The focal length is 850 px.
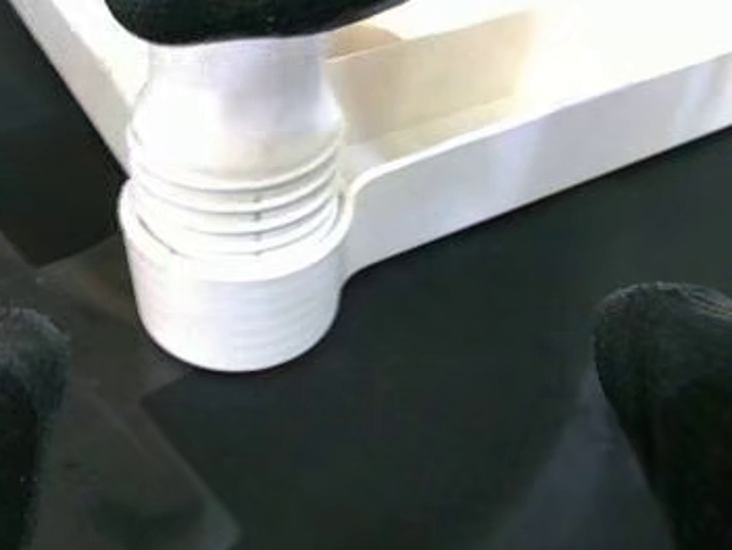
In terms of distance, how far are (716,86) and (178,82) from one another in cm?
20.5

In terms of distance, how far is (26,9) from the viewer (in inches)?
13.77

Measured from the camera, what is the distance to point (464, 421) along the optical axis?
23.0 cm

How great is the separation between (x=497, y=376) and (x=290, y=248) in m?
0.072

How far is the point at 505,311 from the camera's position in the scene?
258mm

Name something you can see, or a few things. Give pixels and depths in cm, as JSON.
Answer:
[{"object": "threaded socket", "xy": [232, 294], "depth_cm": 20.8}]

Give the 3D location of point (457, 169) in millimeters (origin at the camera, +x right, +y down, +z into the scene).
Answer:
(26, -30, 249)

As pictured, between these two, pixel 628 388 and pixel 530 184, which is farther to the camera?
pixel 530 184

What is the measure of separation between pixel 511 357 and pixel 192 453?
0.093 meters

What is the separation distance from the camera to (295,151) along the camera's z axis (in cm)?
19.3

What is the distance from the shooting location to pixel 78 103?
323 millimetres

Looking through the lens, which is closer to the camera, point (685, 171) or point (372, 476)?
point (372, 476)

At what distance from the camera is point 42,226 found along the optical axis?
0.276m

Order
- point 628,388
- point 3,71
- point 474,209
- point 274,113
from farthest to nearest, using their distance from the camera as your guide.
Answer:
point 3,71 → point 474,209 → point 274,113 → point 628,388

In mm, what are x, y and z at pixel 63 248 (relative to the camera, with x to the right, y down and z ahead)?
(-99, -8, 269)

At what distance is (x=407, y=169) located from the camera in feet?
0.770

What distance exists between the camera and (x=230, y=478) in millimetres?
214
